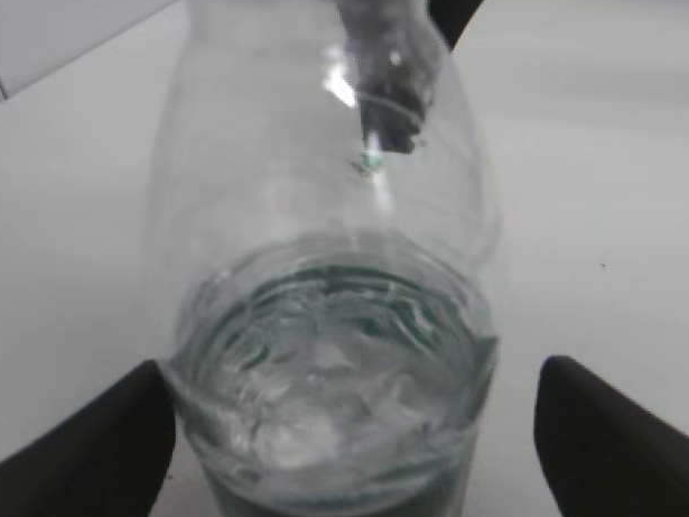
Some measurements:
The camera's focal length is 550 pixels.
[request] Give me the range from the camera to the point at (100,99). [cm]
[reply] That's 39.1 cm.
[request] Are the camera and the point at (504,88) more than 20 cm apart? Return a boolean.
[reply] True
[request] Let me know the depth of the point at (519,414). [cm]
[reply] Around 19.2 cm.
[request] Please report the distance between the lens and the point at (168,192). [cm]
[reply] Roughly 30.3 cm from the viewpoint.
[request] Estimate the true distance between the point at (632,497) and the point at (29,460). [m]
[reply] 0.089 m or so.
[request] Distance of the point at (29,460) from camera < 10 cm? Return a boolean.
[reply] True
